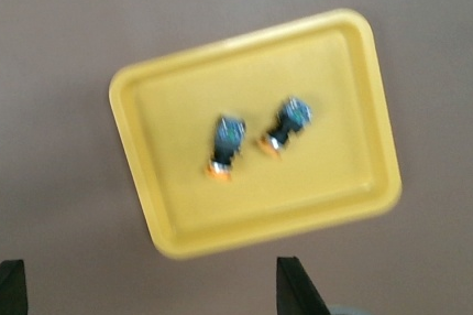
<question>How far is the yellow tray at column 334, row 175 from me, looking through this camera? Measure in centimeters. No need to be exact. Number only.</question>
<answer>57</answer>
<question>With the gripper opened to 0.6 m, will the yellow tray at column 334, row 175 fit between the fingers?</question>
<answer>yes</answer>
